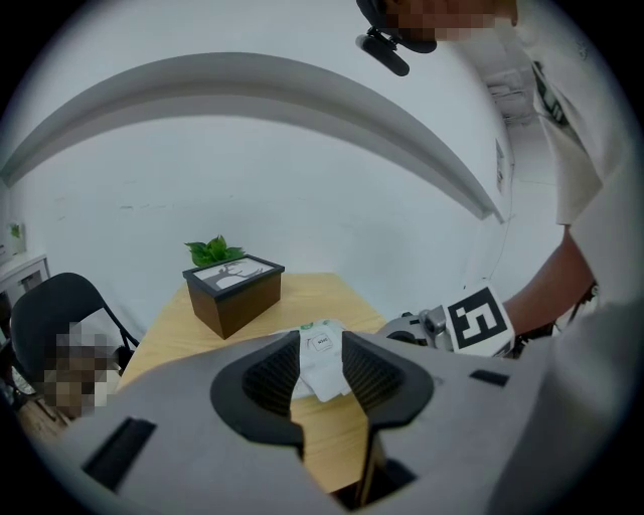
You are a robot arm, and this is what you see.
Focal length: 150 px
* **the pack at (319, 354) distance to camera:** 235 mm.
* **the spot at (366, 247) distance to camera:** 733 mm.
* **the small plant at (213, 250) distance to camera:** 442 mm.
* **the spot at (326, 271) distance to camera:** 695 mm.
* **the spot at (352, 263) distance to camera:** 731 mm.
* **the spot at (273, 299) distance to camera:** 404 mm.
